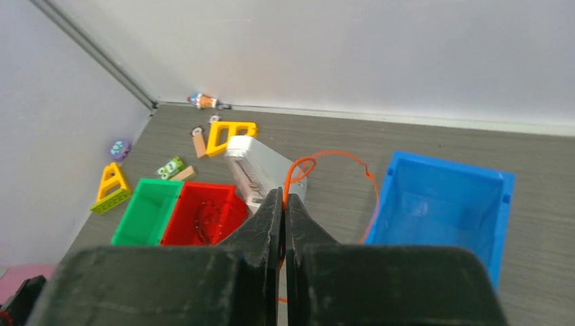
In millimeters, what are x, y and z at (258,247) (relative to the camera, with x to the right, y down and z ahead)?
(-8, 22, 78)

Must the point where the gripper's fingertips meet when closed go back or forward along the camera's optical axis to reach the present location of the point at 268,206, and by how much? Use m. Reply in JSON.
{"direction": "back", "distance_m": 0.032}

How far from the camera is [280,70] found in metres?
0.613

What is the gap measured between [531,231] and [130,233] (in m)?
0.708

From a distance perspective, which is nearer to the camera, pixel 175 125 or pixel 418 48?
pixel 418 48

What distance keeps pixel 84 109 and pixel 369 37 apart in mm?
731

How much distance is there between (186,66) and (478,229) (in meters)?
0.691

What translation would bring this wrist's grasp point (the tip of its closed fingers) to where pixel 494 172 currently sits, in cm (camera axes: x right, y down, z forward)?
(26.9, -0.5, 22.7)

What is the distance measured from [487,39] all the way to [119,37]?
0.754 m

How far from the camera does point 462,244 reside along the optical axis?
44.3 cm

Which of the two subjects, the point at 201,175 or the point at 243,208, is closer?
the point at 243,208

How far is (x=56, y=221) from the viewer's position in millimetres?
745

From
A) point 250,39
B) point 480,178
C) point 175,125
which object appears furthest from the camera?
point 175,125

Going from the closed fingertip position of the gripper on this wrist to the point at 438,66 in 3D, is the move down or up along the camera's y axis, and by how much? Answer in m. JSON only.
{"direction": "up", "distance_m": 0.177}

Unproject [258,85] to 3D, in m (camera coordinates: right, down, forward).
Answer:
(-0.073, -0.182, 0.684)

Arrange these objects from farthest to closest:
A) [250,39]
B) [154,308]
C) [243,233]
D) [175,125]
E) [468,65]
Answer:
1. [175,125]
2. [250,39]
3. [468,65]
4. [243,233]
5. [154,308]

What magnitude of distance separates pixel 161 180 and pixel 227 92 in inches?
11.04

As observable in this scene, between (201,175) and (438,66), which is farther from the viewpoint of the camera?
(201,175)

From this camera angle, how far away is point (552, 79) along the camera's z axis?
0.429m

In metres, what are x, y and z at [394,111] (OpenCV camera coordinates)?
(0.218, -0.109, 0.602)

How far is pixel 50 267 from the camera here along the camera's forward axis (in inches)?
25.22

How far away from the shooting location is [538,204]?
1.449 ft

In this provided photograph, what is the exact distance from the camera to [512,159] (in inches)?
19.12

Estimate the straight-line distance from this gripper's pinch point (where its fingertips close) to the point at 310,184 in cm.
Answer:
43.8

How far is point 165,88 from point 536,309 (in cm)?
91.6

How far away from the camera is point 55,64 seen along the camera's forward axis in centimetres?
69.0

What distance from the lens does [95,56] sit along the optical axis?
2.475ft
